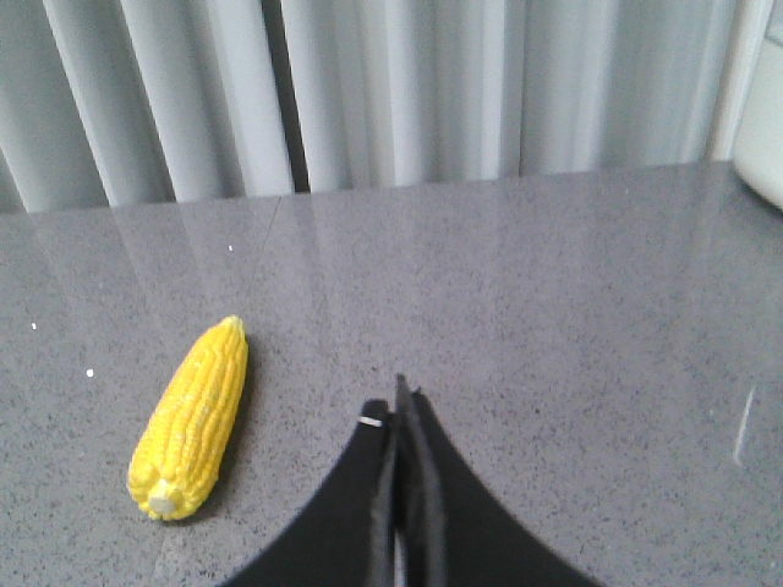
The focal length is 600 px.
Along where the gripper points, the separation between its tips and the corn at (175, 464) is 18.9 centimeters.
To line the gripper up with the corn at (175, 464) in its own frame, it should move 12.6 centimeters to the left and 15.0 centimeters down.
